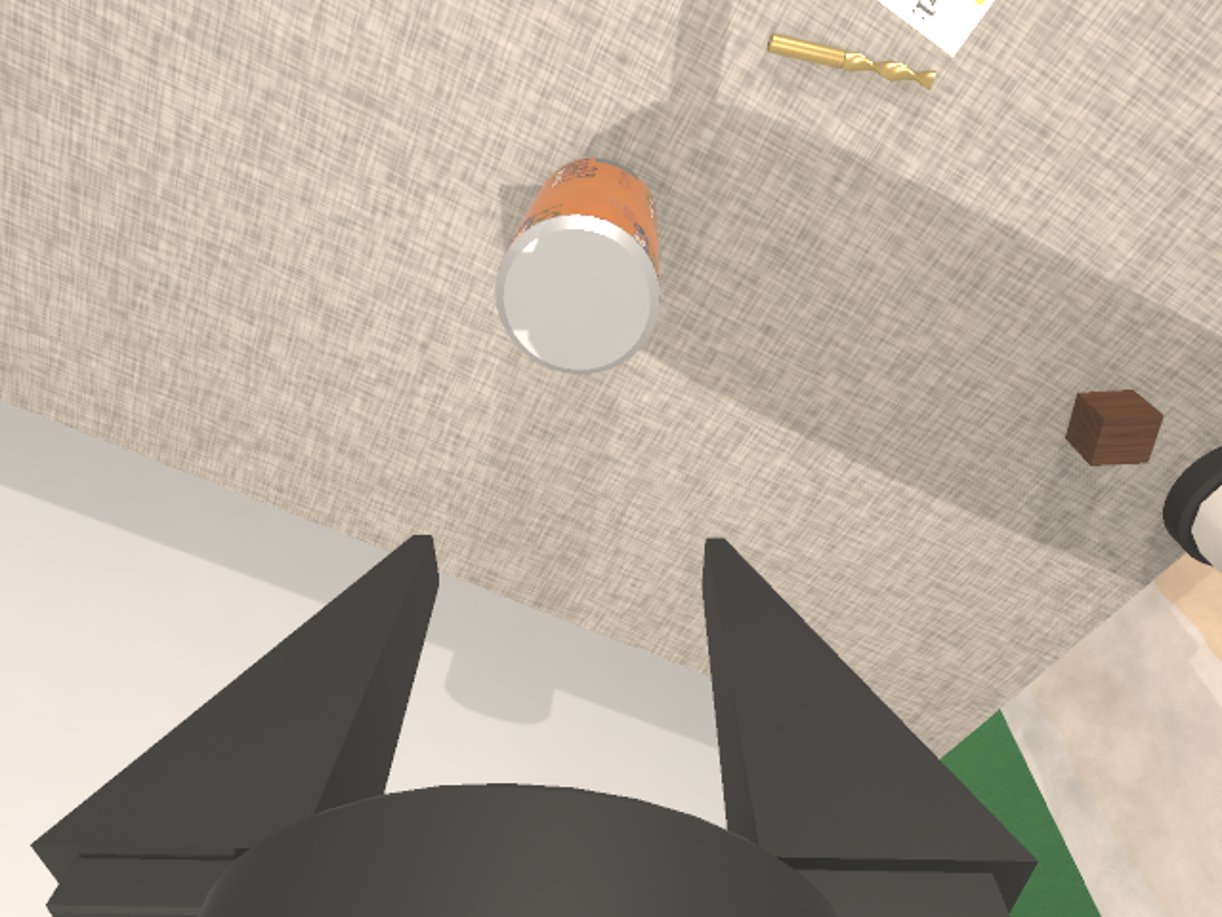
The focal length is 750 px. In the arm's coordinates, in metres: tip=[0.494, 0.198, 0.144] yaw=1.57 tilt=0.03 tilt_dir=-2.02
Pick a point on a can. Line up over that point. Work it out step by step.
Can: pixel (583, 270)
Where the gripper would land: (610, 272)
Gap right in the picture ≈ -0.010 m
Gap up in the picture ≈ 0.000 m
Picture right, in the arm's axes = (cos(yaw), sin(yaw)) = (cos(1.57), sin(1.57)) = (0.001, 1.000)
Picture up, in the arm's axes = (-sin(yaw), cos(yaw)) = (-1.000, 0.001)
Move = gap right * picture right + gap up * picture up = -0.010 * (0.001, 1.000) + 0.000 * (-1.000, 0.001) = (0.000, -0.010) m
New position = tip + move = (0.494, 0.198) + (0.000, -0.010) = (0.494, 0.188) m
Length of the move = sqrt(0.000^2 + (-0.010)^2) = 0.010 m
Lined up already (within 0.02 m)? 0.010 < 0.02, so yes
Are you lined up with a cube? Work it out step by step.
Cube: pixel (1114, 426)
Where the gripper would land: (610, 272)
Gap right in the picture ≈ 0.275 m
Gap up in the picture ≈ -0.115 m
Picture right, in the arm's axes = (cos(yaw), sin(yaw)) = (cos(1.57), sin(1.57)) = (0.001, 1.000)
Picture up, in the arm's axes = (-sin(yaw), cos(yaw)) = (-1.000, 0.001)
Move = gap right * picture right + gap up * picture up = 0.275 * (0.001, 1.000) + (-0.115) * (-1.000, 0.001) = (0.115, 0.275) m
New position = tip + move = (0.494, 0.198) + (0.115, 0.275) = (0.609, 0.473) m
Length of the move = sqrt(0.115^2 + 0.275^2) = 0.298 m
Lined up (within 0.02 m)? 0.298 >= 0.02, so no
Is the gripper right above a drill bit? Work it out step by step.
Drill bit: pixel (844, 60)
Where the gripper would land: (610, 272)
Gap right in the picture ≈ 0.104 m
Gap up in the picture ≈ 0.064 m
Picture right, in the arm's axes = (cos(yaw), sin(yaw)) = (cos(1.57), sin(1.57)) = (0.001, 1.000)
Picture up, in the arm's axes = (-sin(yaw), cos(yaw)) = (-1.000, 0.001)
Move = gap right * picture right + gap up * picture up = 0.104 * (0.001, 1.000) + 0.064 * (-1.000, 0.001) = (-0.064, 0.104) m
New position = tip + move = (0.494, 0.198) + (-0.064, 0.104) = (0.430, 0.302) m
Length of the move = sqrt((-0.064)^2 + 0.104^2) = 0.122 m
Lined up (within 0.02 m)? 0.122 >= 0.02, so no
